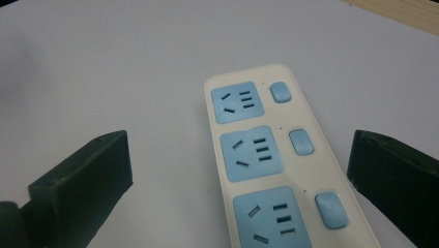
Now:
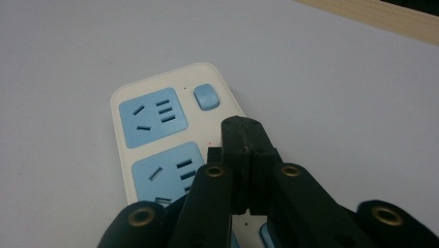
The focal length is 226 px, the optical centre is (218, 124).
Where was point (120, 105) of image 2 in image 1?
[212, 91]
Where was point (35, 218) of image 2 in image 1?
[144, 165]
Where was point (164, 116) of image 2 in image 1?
[245, 103]
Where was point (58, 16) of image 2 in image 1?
[156, 13]
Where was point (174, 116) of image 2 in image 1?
[253, 104]
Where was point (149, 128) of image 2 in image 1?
[233, 111]
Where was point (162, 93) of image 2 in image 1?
[244, 85]
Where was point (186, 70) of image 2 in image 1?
[265, 69]
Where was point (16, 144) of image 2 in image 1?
[129, 111]
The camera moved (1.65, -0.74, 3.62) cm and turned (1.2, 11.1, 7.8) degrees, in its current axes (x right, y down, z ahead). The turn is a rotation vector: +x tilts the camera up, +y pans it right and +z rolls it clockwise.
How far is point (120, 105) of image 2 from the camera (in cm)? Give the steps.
In image 1: (212, 91)
Lens distortion: small
Corrected for the turn = (212, 91) rotated by (-1.2, -11.1, -7.8) degrees = (163, 99)
Shift in x = 163 - 120 = 43 px
Pixels from centre = 163 - 218 = -55 px
Depth = (focal length * move right - pixels from centre * move ahead) / shift = (226 * 1.65 - (-55) * 3.62) / 43 = (372.9 - (-199.1)) / 43 = 572 / 43 = 13.3 cm
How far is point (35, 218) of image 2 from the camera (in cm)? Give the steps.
In image 1: (144, 165)
Lens distortion: small
Corrected for the turn = (144, 165) rotated by (-1.2, -11.1, -7.8) degrees = (99, 187)
Shift in x = 99 - 35 = 64 px
Pixels from centre = 99 - 218 = -119 px
Depth = (focal length * move right - pixels from centre * move ahead) / shift = (226 * 1.65 - (-119) * 3.62) / 64 = (372.9 - (-430.78)) / 64 = 803.68 / 64 = 12.6 cm
